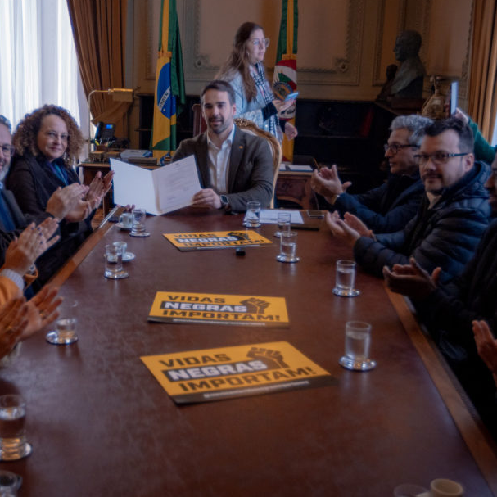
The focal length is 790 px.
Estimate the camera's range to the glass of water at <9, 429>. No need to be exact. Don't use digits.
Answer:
five feet
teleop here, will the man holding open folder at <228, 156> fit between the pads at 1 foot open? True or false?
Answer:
false
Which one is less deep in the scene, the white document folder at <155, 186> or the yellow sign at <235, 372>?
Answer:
the yellow sign
